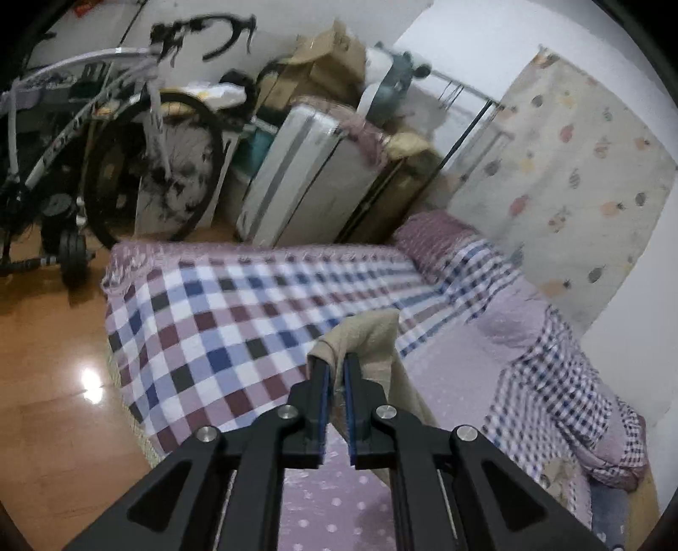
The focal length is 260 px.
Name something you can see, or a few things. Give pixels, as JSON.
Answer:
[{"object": "bicycle", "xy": [127, 139]}]

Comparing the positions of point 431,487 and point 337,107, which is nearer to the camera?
point 431,487

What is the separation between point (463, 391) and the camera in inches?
20.19

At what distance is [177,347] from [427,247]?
839 mm

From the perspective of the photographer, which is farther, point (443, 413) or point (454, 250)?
point (454, 250)

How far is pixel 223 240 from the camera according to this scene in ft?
3.98

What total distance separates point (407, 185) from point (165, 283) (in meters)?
1.20

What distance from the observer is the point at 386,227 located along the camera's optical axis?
1364 millimetres

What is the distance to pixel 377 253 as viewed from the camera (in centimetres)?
73.2

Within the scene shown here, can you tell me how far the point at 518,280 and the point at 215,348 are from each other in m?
1.15

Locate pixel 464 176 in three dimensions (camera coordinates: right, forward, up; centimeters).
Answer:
(73.7, 123.6, 67.2)

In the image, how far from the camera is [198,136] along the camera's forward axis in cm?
82.5

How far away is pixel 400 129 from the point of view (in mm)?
1080

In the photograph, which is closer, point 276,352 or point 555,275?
point 276,352

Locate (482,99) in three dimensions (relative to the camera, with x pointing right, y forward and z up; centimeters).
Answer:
(82.2, 96.1, 108.2)

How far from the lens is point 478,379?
23.07 inches

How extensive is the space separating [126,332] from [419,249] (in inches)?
34.31

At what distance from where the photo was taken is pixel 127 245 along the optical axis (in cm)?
32.3
